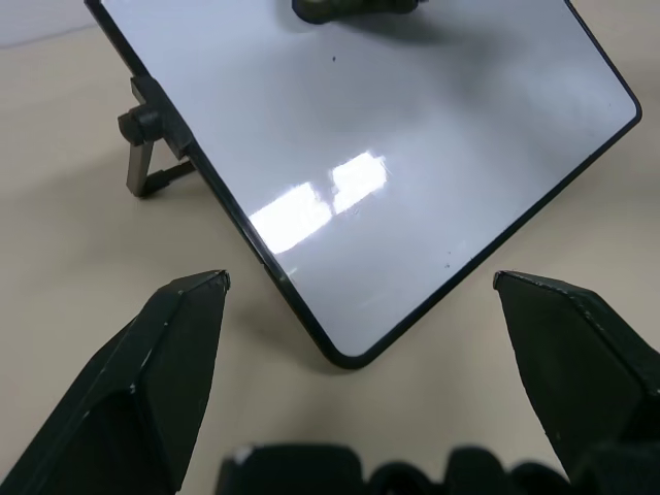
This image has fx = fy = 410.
**Question:** For this image, determine the depth of the surface at (150, 440). (Unit: centimetres) Round it. Reply in plain English.
**Answer:** Looking through the camera, the surface at (150, 440) is about 6 centimeters away.

**Question:** Can you measure the surface at (521, 170) to the surface at (387, 350) (centimetres)? Round it. Reply in plain English.
**Answer:** From the surface at (521, 170) to the surface at (387, 350) it is 13 centimeters.

**Question:** I need the actual distance from the surface at (171, 144) to the surface at (150, 440), not the on-screen one. (Unit: centimetres) Round it. Reply in plain English.
**Answer:** The surface at (171, 144) and the surface at (150, 440) are 12 centimeters apart.

**Question:** What's the z-distance of the surface at (449, 251) from the camera (centimetres)? Round it. Reply in plain English.
**Answer:** In camera coordinates, the surface at (449, 251) has a depth of 19 centimeters.

**Question:** what's the real distance the surface at (392, 342) to the surface at (449, 251)
(Unit: centimetres) Round it. Reply in plain English.
**Answer:** The segment joining the surface at (392, 342) and the surface at (449, 251) has a length of 5 centimeters.

**Question:** How far does the surface at (380, 222) lie from the point of view of this shot (centimetres)? Round it. Reply in plain English.
**Answer:** The scene depth at the surface at (380, 222) is 18 centimeters.

**Question:** Give me the range from the camera to the surface at (392, 342). (Unit: centimetres) Round it. Reply in plain English.
**Answer:** The surface at (392, 342) appears at a camera distance of 17 centimeters.

